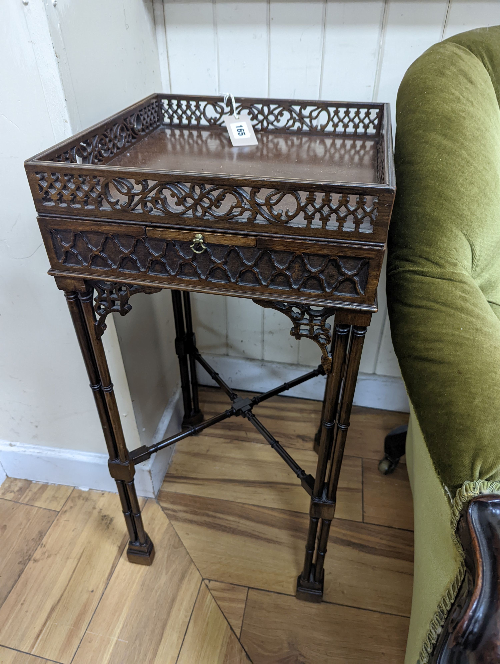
the mahogany urn stand at [232, 249] vs the cluster column leg at [331, 449] farther:
The cluster column leg.
the pierced fret gallery panel at [277, 115] depth estimate:
87.3 cm.
closer: the spot at [437, 69] or the drawer front at [214, 263]:
The drawer front at [214, 263].
point-to-point distance the mahogany urn stand at [232, 249]–the drawer front at [214, 263]:
2.6 cm.
the spot at [183, 545] camera depth:
103.5 cm.
measured depth of the spot at [438, 295]:
67.6 cm.
lens-to-spot at [33, 100] distance:
76.1 cm.
